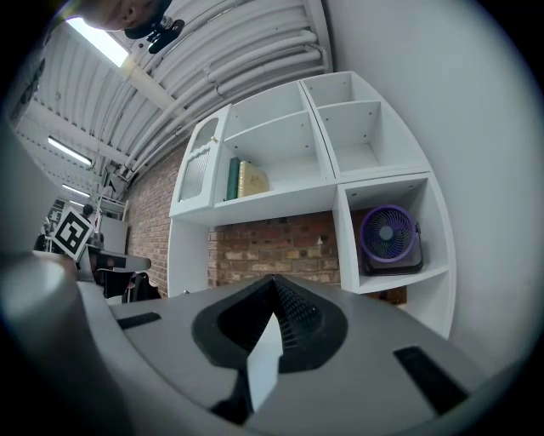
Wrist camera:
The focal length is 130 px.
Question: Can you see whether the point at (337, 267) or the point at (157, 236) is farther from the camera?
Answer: point at (157, 236)

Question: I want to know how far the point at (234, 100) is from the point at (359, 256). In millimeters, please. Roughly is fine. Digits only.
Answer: 1715

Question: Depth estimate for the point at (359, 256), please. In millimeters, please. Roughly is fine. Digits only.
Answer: 359

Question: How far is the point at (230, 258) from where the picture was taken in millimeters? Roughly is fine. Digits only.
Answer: 738

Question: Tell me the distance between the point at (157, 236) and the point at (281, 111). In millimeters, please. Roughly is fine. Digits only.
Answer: 1677

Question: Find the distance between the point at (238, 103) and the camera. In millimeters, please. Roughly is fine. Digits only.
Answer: 620

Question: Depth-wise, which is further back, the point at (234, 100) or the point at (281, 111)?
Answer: point at (234, 100)

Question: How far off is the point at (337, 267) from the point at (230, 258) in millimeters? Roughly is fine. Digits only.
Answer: 593

